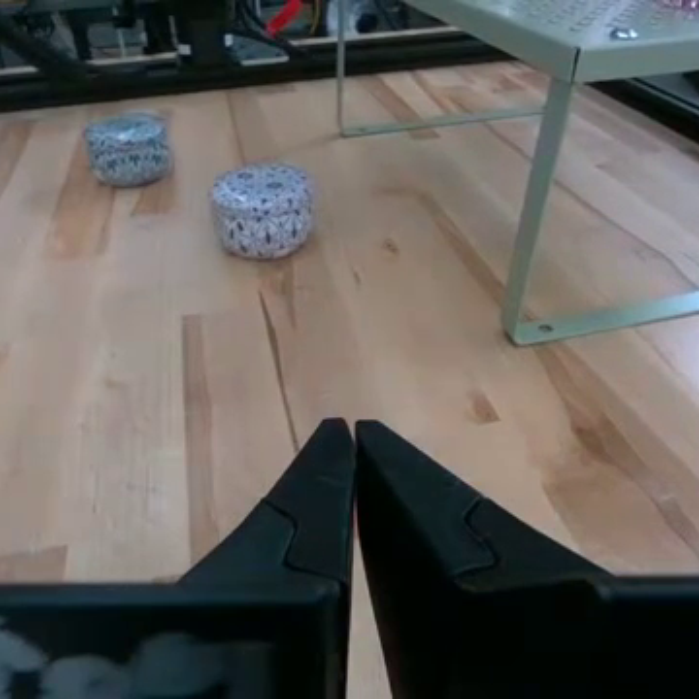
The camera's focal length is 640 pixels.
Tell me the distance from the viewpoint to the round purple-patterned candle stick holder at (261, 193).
I'd estimate 36.2 cm.
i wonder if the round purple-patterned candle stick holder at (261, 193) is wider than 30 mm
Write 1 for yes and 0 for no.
1
